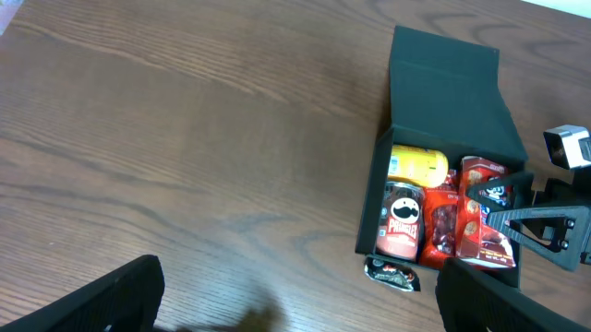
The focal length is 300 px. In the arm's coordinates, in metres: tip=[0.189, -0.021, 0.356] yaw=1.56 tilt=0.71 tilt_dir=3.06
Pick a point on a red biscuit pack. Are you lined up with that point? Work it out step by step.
Red biscuit pack: at (440, 210)
Going straight down, the gripper lands at: (279, 249)
Gap right in the picture ≈ 0.238 m
Gap up in the picture ≈ 0.060 m
Picture right, in the arm's axes = (cos(yaw), sin(yaw)) = (cos(1.56), sin(1.56)) = (0.011, 1.000)
Picture up, in the arm's axes = (-sin(yaw), cos(yaw)) = (-1.000, 0.011)
Move = gap right × picture right + gap up × picture up = 0.238 × (0.011, 1.000) + 0.060 × (-1.000, 0.011) = (-0.057, 0.239) m
Target = tip + move = (0.189, -0.021) + (-0.057, 0.239) = (0.132, 0.218) m
Length of the move = √((-0.057)² + 0.239²) = 0.246 m
Lined up (within 0.02 m)? 0.246 ≥ 0.02, so no
